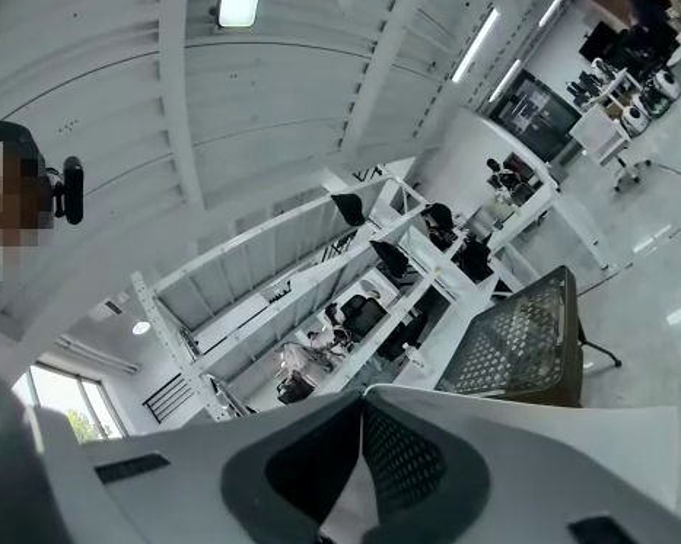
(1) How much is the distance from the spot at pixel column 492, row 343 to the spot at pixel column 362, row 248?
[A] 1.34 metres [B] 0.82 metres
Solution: B
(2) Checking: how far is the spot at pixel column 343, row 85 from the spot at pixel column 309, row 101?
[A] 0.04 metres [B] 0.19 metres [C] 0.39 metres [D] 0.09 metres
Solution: C
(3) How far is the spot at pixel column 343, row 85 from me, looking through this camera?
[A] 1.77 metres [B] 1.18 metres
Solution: A
